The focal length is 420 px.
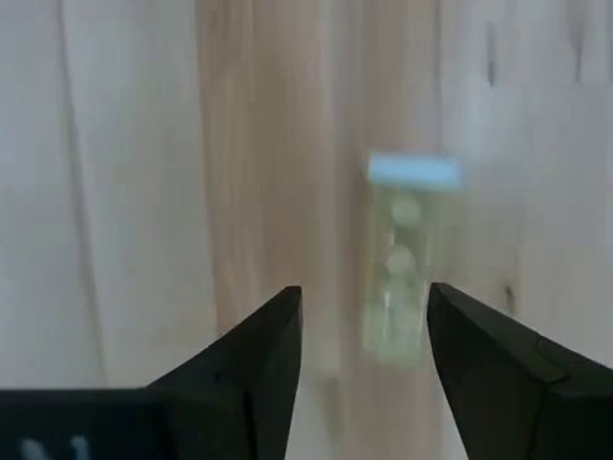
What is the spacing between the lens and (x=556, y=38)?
12.2 cm

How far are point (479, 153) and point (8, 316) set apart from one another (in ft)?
0.572

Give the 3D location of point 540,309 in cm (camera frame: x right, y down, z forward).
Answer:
(8.0, 2.7, 13.6)

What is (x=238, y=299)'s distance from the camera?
144mm

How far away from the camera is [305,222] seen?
0.138m

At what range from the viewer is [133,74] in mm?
134

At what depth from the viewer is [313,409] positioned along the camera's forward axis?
0.490 ft

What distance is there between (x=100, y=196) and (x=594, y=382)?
0.144 m

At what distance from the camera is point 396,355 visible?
143 millimetres

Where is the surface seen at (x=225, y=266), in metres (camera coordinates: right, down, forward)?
(-0.028, 0.013, 0.143)

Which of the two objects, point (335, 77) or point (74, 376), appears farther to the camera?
point (74, 376)

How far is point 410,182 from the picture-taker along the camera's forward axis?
133 mm

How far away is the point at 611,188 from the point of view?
128 millimetres

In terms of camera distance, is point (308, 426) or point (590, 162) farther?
point (308, 426)

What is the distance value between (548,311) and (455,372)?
7.4 cm

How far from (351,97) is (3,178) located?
0.121m

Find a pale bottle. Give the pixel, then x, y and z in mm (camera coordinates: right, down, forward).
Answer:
(404, 261), at (33, 11, 137)
